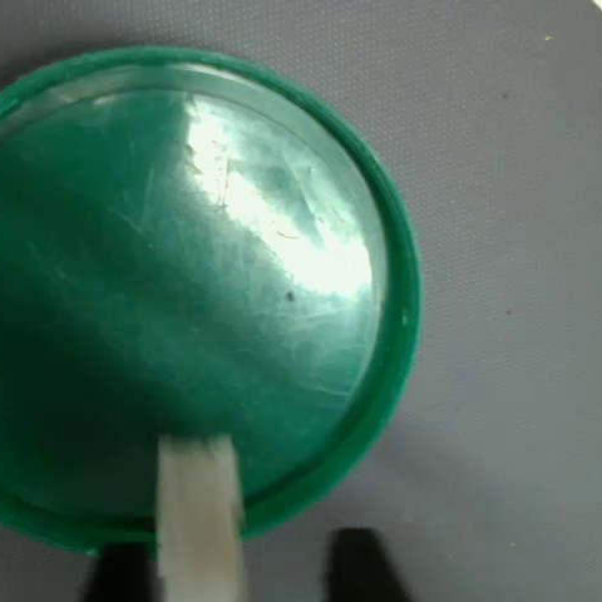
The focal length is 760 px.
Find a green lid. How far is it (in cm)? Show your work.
Position in the image: (55, 312)
Edge pixels: (31, 534), (263, 70)
Size in the image = sqrt((263 - 31)^2 + (534 - 70)^2) = 519 px
True size: about 8.9 cm
Depth = focal length * true size / size in the image = 760 * 8.9 / 519 = 13.0 cm
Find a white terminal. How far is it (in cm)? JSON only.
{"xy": [200, 509], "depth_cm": 11.8}
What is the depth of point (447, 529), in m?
0.156
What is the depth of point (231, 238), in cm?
12.7
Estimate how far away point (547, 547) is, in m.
0.160
